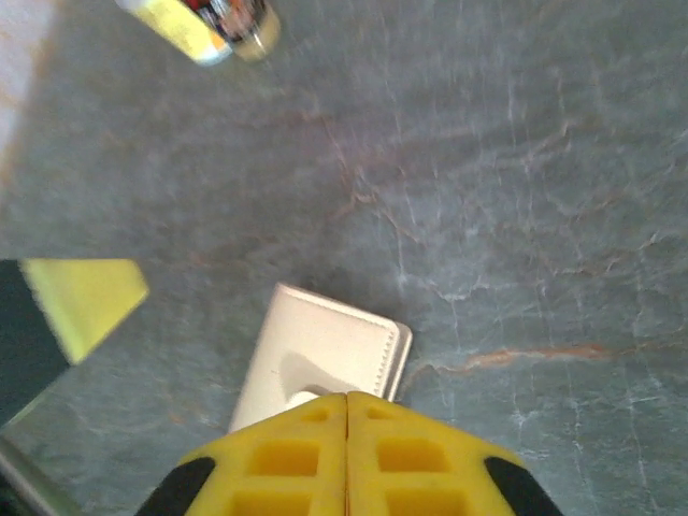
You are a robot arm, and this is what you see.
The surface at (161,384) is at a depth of 27.4 cm.
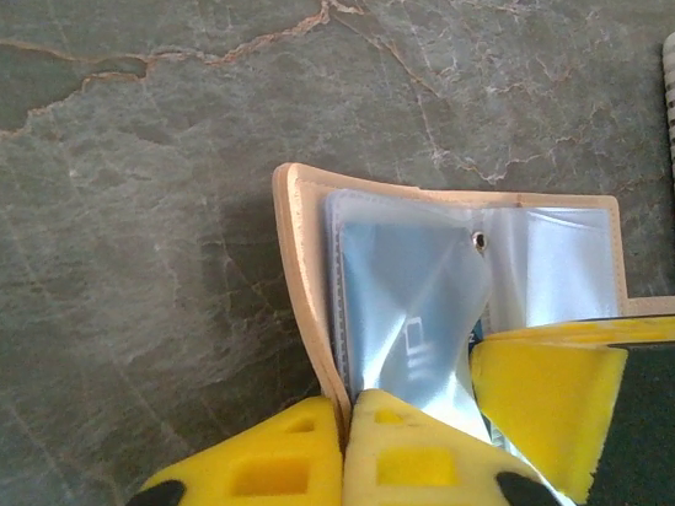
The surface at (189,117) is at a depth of 10.4 cm.
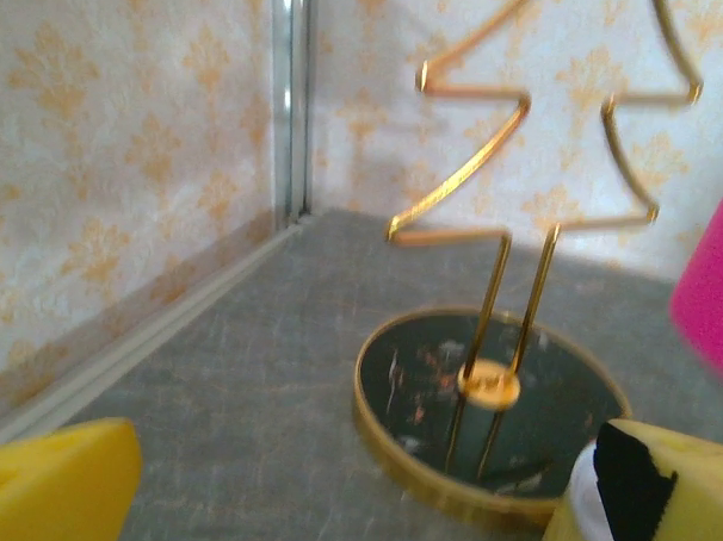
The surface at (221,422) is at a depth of 25.6 cm.
